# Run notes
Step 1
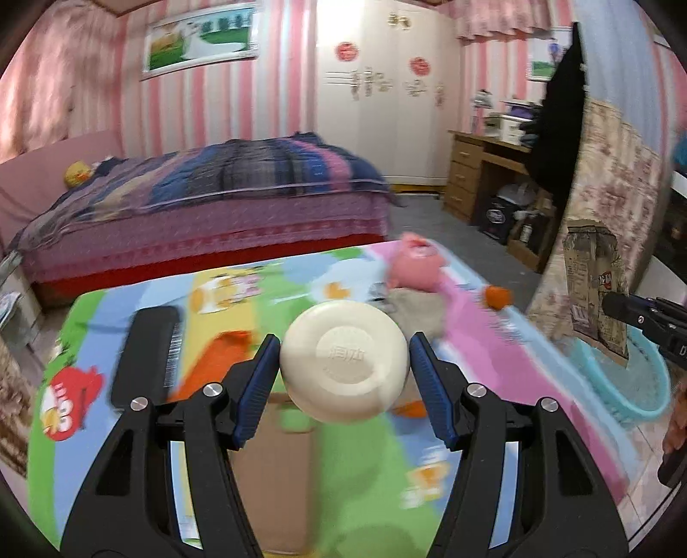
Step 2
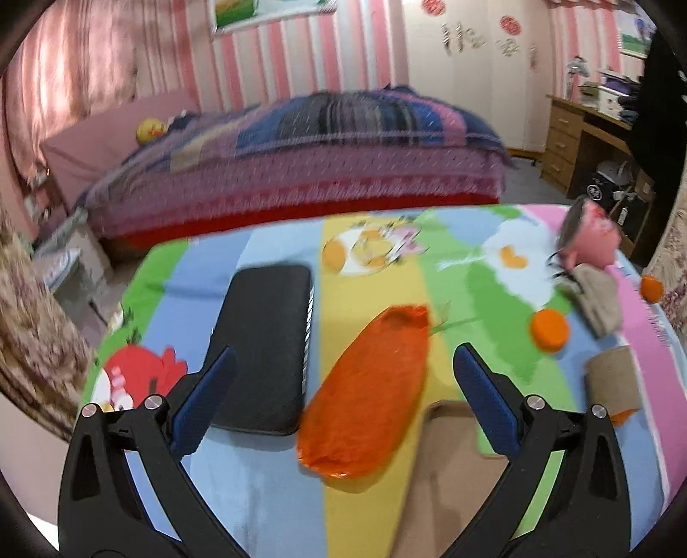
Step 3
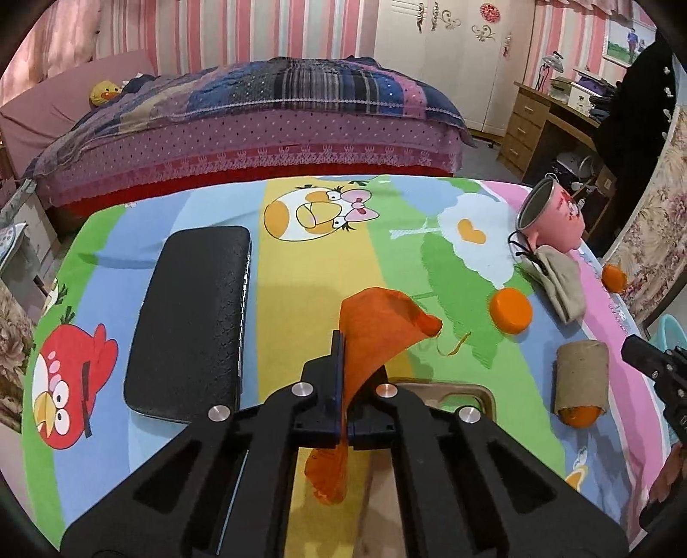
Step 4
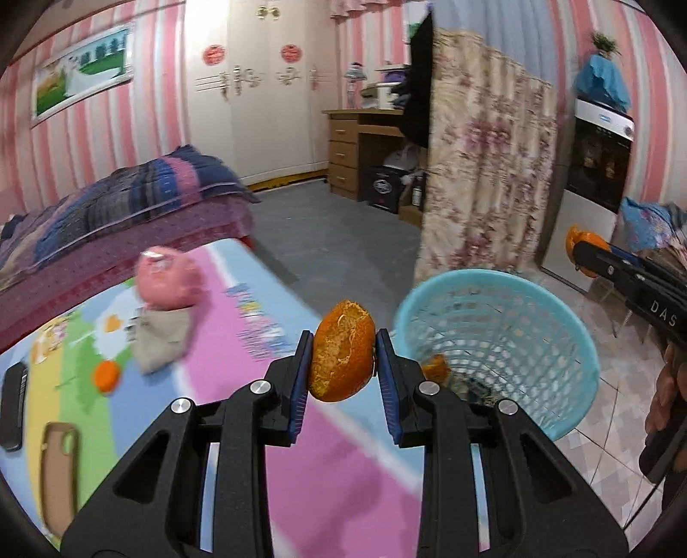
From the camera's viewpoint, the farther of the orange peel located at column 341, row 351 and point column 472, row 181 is point column 472, row 181.
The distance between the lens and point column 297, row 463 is 6.2 in.
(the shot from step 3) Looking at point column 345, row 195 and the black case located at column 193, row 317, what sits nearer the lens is the black case located at column 193, row 317.
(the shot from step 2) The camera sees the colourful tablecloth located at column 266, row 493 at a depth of 4.6 in.
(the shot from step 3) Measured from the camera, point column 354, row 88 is 29.0 in away.
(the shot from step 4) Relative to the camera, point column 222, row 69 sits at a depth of 62.7 in.
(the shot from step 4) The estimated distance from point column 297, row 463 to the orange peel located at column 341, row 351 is 5.0 in.
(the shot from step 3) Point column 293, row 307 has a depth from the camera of 7.1 in.
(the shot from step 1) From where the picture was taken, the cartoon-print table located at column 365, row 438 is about 7.7 in away.
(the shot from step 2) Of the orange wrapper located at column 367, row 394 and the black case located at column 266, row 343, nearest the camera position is the orange wrapper.
